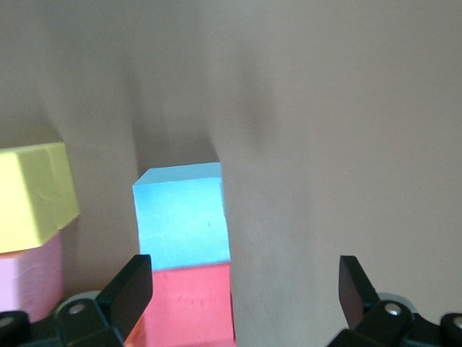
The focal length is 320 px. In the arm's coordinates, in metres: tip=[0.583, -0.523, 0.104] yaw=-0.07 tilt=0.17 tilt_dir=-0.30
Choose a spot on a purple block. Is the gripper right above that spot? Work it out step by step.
Purple block: pixel (31, 280)
Going straight down, the gripper lands at: (232, 208)
Error right in the image ≈ -0.142 m
Error up in the image ≈ -0.029 m
Image right, in the arm's axes = (cos(yaw), sin(yaw)) = (cos(-0.07), sin(-0.07)) = (0.998, -0.070)
Image up, in the arm's axes = (-sin(yaw), cos(yaw)) = (0.070, 0.998)
Move = error right * image right + error up * image up = -0.142 * (0.998, -0.070) + (-0.029) * (0.070, 0.998) = (-0.144, -0.019) m
Target = tip + move = (0.583, -0.523) + (-0.144, -0.019) = (0.439, -0.542) m
Length of the move = sqrt((-0.144)^2 + (-0.019)^2) = 0.145 m
Lined up (within 0.02 m)? 0.145 >= 0.02, so no
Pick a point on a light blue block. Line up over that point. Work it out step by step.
Light blue block: pixel (183, 233)
Going straight down, the gripper lands at: (232, 208)
Error right in the image ≈ -0.035 m
Error up in the image ≈ 0.006 m (measured parallel to the ground, though from here the point appears below the landing spot)
Image right, in the arm's axes = (cos(yaw), sin(yaw)) = (cos(-0.07), sin(-0.07)) = (0.998, -0.070)
Image up, in the arm's axes = (-sin(yaw), cos(yaw)) = (0.070, 0.998)
Move = error right * image right + error up * image up = -0.035 * (0.998, -0.070) + 0.006 * (0.070, 0.998) = (-0.035, 0.008) m
Target = tip + move = (0.583, -0.523) + (-0.035, 0.008) = (0.548, -0.515) m
Length of the move = sqrt((-0.035)^2 + 0.008^2) = 0.036 m
Lined up before the move (within 0.02 m)? 0.036 >= 0.02, so no
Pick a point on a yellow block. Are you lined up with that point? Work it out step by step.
Yellow block: pixel (39, 205)
Going straight down, the gripper lands at: (232, 208)
Error right in the image ≈ -0.127 m
Error up in the image ≈ 0.027 m
Image right, in the arm's axes = (cos(yaw), sin(yaw)) = (cos(-0.07), sin(-0.07)) = (0.998, -0.070)
Image up, in the arm's axes = (-sin(yaw), cos(yaw)) = (0.070, 0.998)
Move = error right * image right + error up * image up = -0.127 * (0.998, -0.070) + 0.027 * (0.070, 0.998) = (-0.125, 0.036) m
Target = tip + move = (0.583, -0.523) + (-0.125, 0.036) = (0.458, -0.487) m
Length of the move = sqrt((-0.125)^2 + 0.036^2) = 0.130 m
Lined up (within 0.02 m)? 0.130 >= 0.02, so no
